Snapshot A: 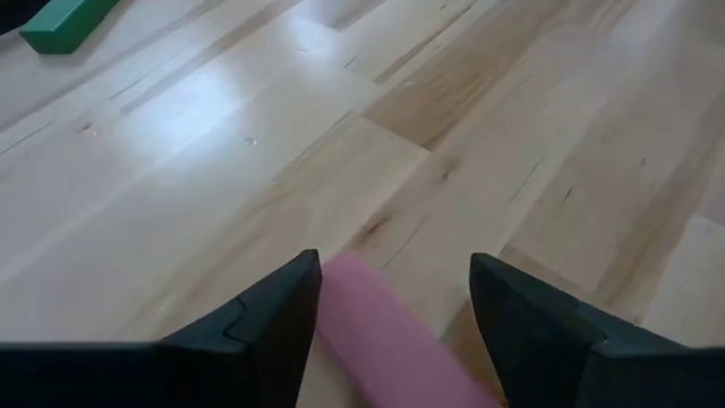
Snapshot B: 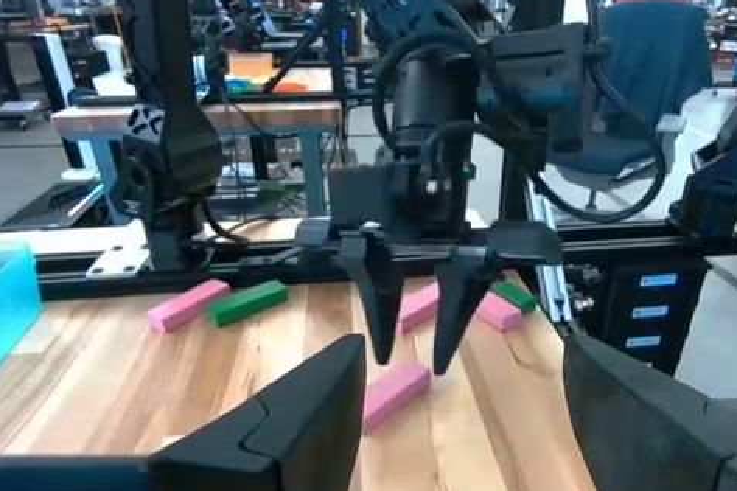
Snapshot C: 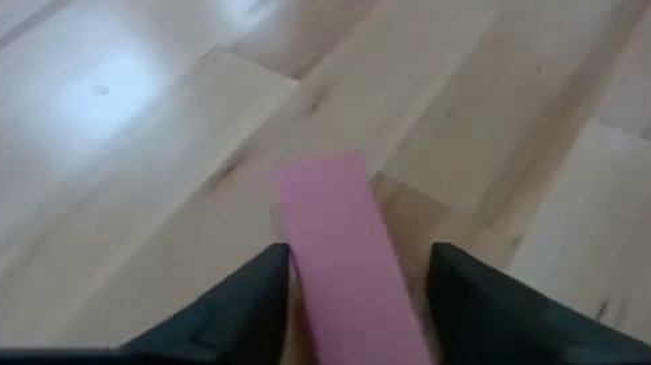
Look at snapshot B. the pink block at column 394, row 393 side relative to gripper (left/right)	left
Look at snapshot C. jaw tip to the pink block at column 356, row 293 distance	0.02 metres
